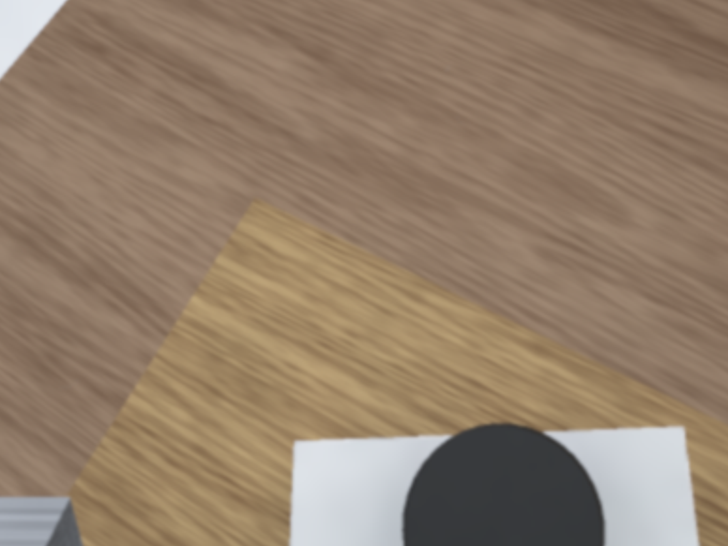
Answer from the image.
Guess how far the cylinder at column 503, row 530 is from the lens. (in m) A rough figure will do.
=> approximately 0.23 meters
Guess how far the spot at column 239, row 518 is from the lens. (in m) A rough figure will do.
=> approximately 0.35 meters
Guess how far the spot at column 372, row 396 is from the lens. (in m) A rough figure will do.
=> approximately 0.35 meters
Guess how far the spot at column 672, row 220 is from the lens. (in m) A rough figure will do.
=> approximately 0.35 meters
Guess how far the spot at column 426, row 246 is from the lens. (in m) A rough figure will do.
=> approximately 0.37 meters
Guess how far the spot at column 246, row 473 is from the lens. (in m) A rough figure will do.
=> approximately 0.35 meters
